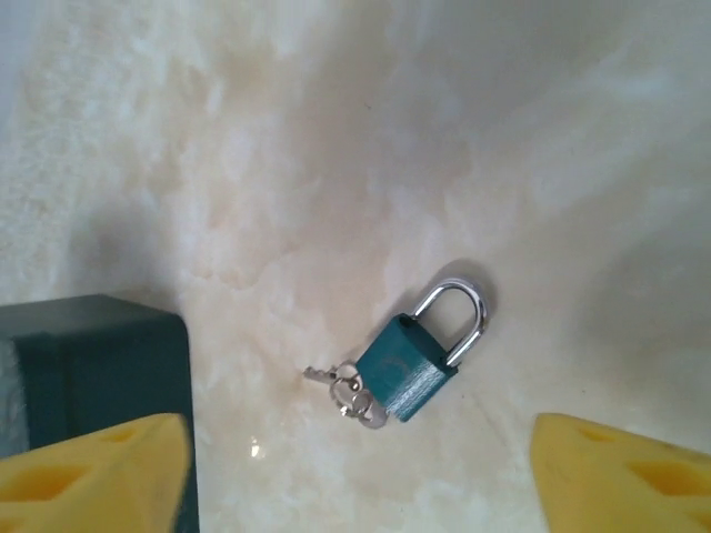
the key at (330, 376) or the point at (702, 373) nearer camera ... the point at (702, 373)
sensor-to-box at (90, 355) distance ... 7.4 inches
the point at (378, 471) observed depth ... 6.1 inches
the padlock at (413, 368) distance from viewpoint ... 5.1 inches
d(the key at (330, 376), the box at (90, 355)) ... 4.3 inches
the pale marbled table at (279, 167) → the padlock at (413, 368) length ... 3.7 inches
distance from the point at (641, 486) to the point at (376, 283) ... 3.8 inches
